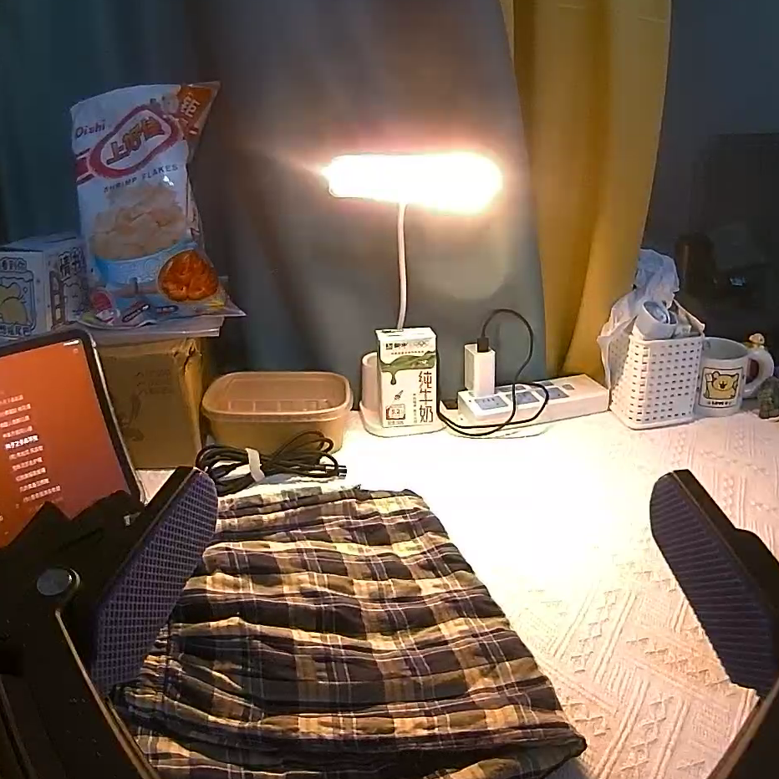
Prompt: To bring the lamp seen at (x=413, y=185) over to the milk carton seen at (x=409, y=381), does the robot need to move it down or up in the image?
A: up
B: down
Response: B: down

Prompt: In terms of width, is the milk carton seen at (x=409, y=381) smaller than 0.03 m?
A: Yes
B: No
Response: B: No

Prompt: To get the milk carton seen at (x=409, y=381) over to the pants seen at (x=338, y=628), would it have to move closer to the camera or farther from the camera?
A: farther
B: closer
Response: B: closer

Prompt: The white textured cloth seen at (x=613, y=582) is fixed. To meet it, should the tan tub seen at (x=275, y=406) go farther from the camera or closer to the camera? Select one of those two.
A: farther
B: closer
Response: B: closer

